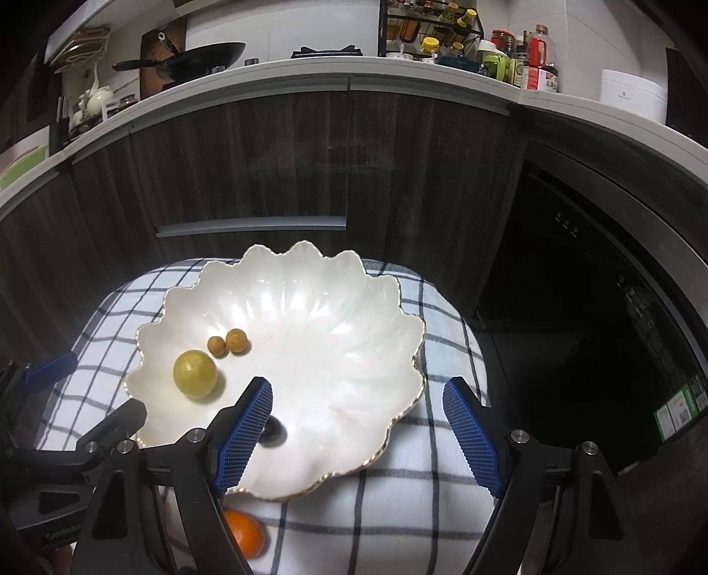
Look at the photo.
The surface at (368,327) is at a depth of 29 centimeters.
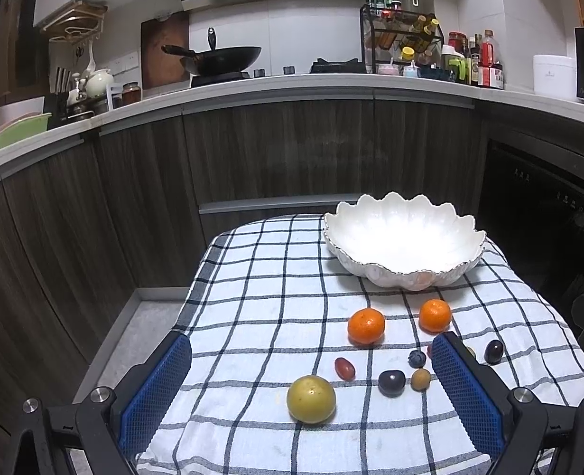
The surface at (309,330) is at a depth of 36 centimeters.
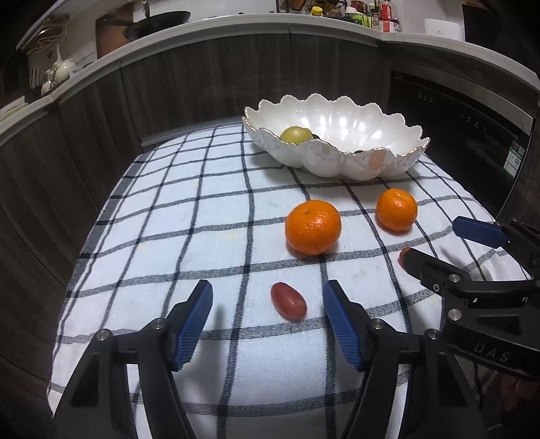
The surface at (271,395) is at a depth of 9 centimeters.
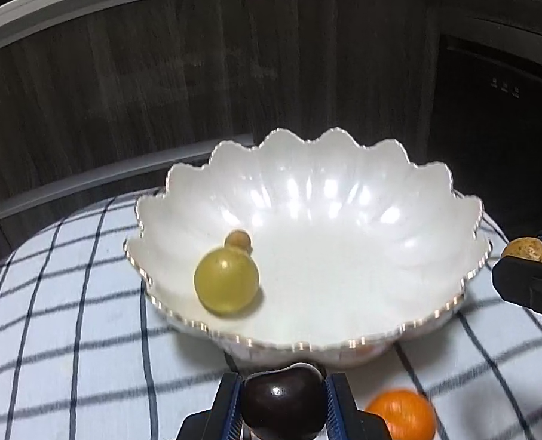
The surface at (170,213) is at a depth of 33 centimeters.
